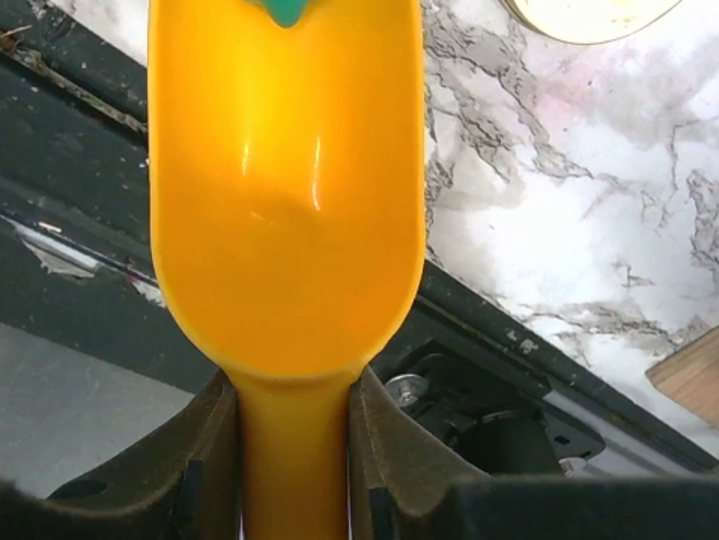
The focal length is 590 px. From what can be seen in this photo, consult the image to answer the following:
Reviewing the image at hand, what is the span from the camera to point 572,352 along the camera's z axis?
1.229 feet

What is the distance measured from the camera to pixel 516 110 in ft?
0.839

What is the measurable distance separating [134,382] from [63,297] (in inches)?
2.81

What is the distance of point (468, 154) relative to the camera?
266 mm

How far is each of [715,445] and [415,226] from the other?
476mm

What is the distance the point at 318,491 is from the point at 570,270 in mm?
242

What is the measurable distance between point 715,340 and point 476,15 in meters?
0.275

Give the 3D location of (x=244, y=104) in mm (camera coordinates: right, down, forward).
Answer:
(-27, -39, 140)

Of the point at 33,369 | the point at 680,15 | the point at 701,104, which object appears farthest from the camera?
the point at 33,369

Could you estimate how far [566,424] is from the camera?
420 millimetres

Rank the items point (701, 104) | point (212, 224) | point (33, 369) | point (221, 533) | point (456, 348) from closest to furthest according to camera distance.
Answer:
1. point (221, 533)
2. point (212, 224)
3. point (701, 104)
4. point (33, 369)
5. point (456, 348)

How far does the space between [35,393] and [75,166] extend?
151mm

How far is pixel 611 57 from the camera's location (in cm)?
24.8

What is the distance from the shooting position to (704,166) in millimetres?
293

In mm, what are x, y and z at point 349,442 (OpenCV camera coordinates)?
(-2, 34, 116)

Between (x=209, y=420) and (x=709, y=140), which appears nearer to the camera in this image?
(x=209, y=420)

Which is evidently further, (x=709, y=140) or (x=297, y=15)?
(x=709, y=140)

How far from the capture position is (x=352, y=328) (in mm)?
129

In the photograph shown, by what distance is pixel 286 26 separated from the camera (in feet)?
0.458

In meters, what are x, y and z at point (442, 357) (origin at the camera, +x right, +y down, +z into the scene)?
(0.049, 0.052, 0.350)

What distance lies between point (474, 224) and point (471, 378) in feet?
0.385

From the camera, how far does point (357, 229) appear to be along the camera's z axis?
0.140 m

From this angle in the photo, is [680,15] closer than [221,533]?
No
